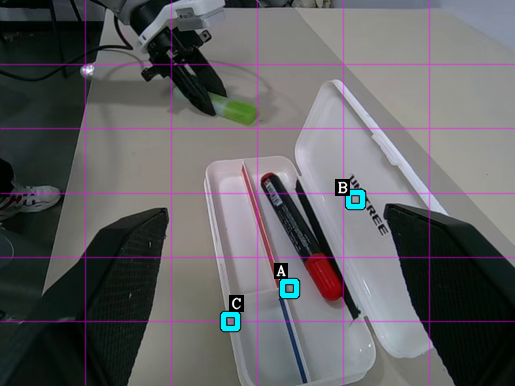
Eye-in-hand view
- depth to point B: 24 cm
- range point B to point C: 13 cm
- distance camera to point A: 24 cm
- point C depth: 22 cm
